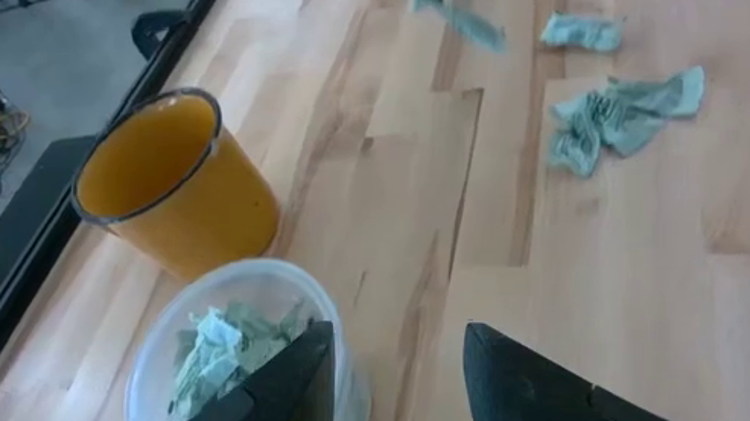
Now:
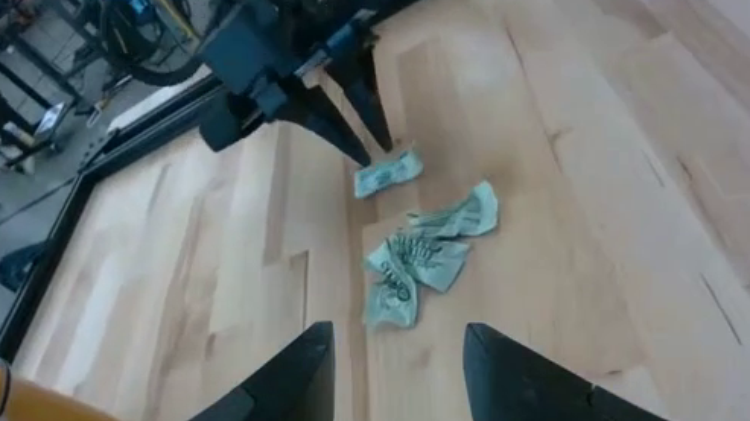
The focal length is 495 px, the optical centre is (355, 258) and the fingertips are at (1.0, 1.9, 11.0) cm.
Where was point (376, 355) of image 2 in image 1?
[546, 189]
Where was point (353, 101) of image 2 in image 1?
out of view
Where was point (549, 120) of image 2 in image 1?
out of view
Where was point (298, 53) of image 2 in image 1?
out of view
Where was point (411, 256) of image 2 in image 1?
[603, 115]
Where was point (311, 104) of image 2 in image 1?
out of view
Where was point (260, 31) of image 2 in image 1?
out of view
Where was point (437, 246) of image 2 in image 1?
[631, 114]
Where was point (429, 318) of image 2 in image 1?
[605, 175]
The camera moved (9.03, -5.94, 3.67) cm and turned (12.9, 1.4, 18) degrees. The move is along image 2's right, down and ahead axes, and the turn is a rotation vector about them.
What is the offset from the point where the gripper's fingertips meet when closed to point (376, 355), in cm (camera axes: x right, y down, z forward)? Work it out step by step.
In image 1: (546, 189)
Lens distortion: small
With the camera's turn undone = (546, 189) rotated by (-12.9, -1.4, -18) degrees = (516, 247)
Parallax in x = 516 - 376 = 140 px
Pixels from centre = 516 - 355 = 161 px
Depth = (focal length * move right - pixels from centre * move ahead) / parallax = (495 * 9.03 - 161 * 3.67) / 140 = (4469.85 - 590.87) / 140 = 3878.98 / 140 = 27.7 cm
Right of the camera = (x - centre x) * depth / focal length = (376 - 355) * 27.7 / 495 = 1.2 cm
Down from the camera = (y - centre y) * depth / focal length = (355 - 258) * 27.7 / 495 = 5.4 cm
From the fingertips = (right, down, depth) - fingertips = (1.2, 5.4, 27.7) - (1.0, 1.9, 11.0) = (0.2, 3.5, 16.7) cm
Is that point where the fingertips would close? no
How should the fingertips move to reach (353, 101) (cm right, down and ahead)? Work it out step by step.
In image 1: out of view, so can't triangulate
Depth: about 33.5 cm
Right of the camera = (x - centre x) * depth / focal length = (353 - 355) * 33.5 / 495 = -0.1 cm
Down from the camera = (y - centre y) * depth / focal length = (101 - 258) * 33.5 / 495 = -10.6 cm
From the fingertips = (right, down, depth) - fingertips = (-0.1, -10.6, 33.5) - (1.0, 1.9, 11.0) = (-1.1, -12.5, 22.5) cm
Is that point where the fingertips would close? no
